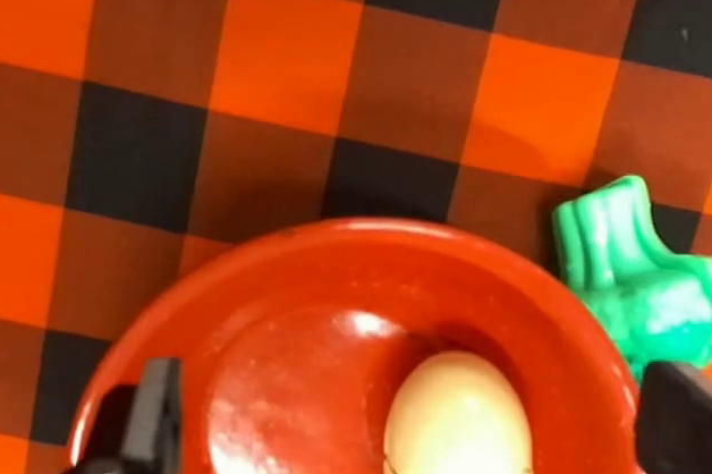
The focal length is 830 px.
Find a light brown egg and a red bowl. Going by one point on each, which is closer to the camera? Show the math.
Light brown egg: at (459, 453), depth ~ 24.3 cm
Red bowl: at (284, 396), depth ~ 28.3 cm
Depths: 24.3 < 28.3
Closer: light brown egg
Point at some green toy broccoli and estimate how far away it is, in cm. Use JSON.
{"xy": [657, 301], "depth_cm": 22.7}
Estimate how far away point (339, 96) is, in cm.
26.2
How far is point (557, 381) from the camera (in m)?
0.247
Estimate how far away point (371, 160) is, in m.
0.267
